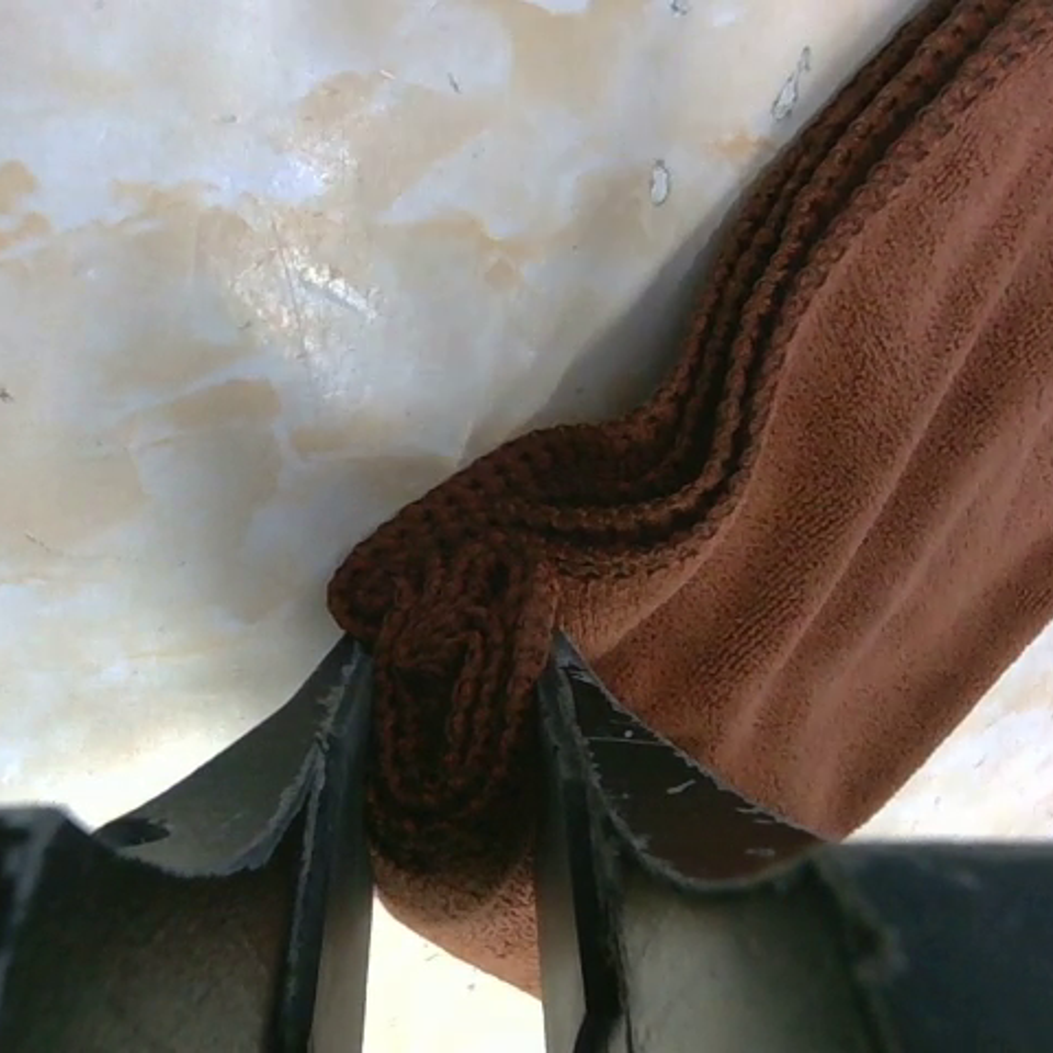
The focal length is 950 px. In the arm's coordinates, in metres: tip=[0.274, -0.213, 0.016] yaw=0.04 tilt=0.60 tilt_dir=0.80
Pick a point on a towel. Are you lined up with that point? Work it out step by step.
Towel: at (968, 374)
Going straight down, the gripper lands at: (427, 621)
Offset right in the image ≈ 0.098 m
Offset up in the image ≈ 0.033 m
Image right, in the arm's axes = (cos(yaw), sin(yaw)) = (cos(0.04), sin(0.04)) = (0.999, 0.040)
Image up, in the arm's axes = (-sin(yaw), cos(yaw)) = (-0.040, 0.999)
Move = offset right * image right + offset up * image up = 0.098 * (0.999, 0.040) + 0.033 * (-0.040, 0.999) = (0.097, 0.037) m
New position = tip + move = (0.274, -0.213) + (0.097, 0.037) = (0.371, -0.176) m
Length of the move = sqrt(0.097^2 + 0.037^2) = 0.104 m
Lined up (within 0.02 m)? 0.104 >= 0.02, so no
